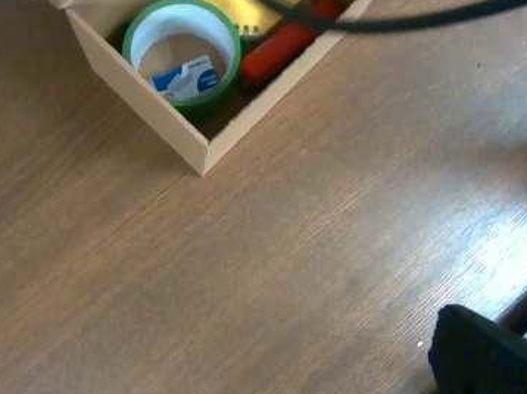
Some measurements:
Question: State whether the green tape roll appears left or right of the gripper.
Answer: Looks like left.

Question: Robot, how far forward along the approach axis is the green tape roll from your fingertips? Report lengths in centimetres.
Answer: About 32.6 cm along the axis.

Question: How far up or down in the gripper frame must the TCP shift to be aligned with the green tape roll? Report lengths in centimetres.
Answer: It's 0.8 cm up.

